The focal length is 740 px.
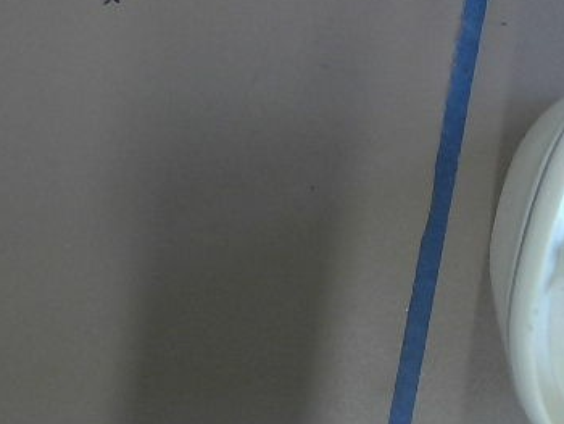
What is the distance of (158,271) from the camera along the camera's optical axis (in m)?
0.367

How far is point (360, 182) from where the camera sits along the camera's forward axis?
0.345 meters

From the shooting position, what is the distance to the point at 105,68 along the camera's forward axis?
1.181 feet

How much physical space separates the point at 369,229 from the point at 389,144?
0.041 meters

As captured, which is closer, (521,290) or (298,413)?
(521,290)

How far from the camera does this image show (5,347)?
15.17 inches

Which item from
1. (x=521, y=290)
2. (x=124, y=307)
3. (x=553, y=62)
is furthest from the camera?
(x=124, y=307)

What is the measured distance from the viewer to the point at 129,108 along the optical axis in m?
0.360

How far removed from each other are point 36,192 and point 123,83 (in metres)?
0.068

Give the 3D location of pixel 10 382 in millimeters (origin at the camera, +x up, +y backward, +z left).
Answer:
(-81, -387, 129)

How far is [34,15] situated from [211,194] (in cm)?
12.0

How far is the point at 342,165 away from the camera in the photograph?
1.132 feet

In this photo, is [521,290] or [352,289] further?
[352,289]

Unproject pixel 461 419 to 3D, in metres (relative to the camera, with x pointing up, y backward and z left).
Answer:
(-0.096, -0.349, -0.083)

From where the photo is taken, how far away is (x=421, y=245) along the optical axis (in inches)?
13.50

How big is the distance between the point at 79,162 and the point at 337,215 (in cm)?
12.5

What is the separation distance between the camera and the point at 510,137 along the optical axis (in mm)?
329

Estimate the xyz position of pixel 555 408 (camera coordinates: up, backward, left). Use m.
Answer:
(-0.055, -0.205, -0.076)

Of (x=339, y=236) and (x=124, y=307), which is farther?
(x=124, y=307)

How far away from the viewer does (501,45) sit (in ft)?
1.065

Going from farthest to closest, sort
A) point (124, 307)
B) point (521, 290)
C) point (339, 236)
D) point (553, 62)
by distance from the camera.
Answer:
1. point (124, 307)
2. point (339, 236)
3. point (553, 62)
4. point (521, 290)

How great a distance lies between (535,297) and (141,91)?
22.3 cm

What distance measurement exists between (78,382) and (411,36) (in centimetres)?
22.9
